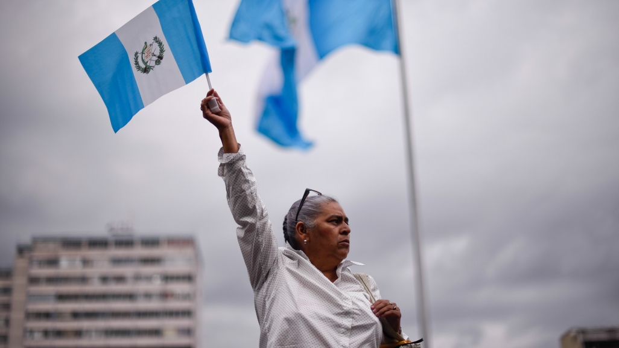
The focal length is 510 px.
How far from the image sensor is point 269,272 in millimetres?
2699

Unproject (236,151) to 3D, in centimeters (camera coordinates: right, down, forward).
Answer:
(-38, -11, 263)

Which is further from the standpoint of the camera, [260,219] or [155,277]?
[155,277]

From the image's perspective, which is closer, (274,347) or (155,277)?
(274,347)

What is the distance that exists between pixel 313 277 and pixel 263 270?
264 mm

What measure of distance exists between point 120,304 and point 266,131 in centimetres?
7051

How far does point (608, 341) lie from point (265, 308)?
92.1ft

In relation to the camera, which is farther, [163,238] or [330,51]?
[163,238]

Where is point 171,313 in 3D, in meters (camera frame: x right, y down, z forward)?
(-18.78, 18.94, 69.88)

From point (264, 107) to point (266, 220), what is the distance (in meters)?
4.66

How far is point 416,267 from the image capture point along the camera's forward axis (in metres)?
4.59

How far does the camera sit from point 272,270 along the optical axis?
269cm

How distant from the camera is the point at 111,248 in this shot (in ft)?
238

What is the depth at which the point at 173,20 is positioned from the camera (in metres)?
3.60

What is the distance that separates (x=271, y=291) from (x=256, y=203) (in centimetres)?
46

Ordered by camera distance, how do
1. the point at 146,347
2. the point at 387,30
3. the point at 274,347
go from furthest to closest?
the point at 146,347 > the point at 387,30 > the point at 274,347

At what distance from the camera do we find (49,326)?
6769 cm

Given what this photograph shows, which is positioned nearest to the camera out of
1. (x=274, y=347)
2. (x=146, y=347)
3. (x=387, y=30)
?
(x=274, y=347)

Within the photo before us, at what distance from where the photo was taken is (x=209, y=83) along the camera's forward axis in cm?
340

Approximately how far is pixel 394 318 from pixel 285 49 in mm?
4847

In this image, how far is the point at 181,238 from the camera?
73875mm

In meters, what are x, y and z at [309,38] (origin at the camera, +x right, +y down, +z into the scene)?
(0.00, -1.76, 6.71)

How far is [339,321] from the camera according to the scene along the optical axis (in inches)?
99.3
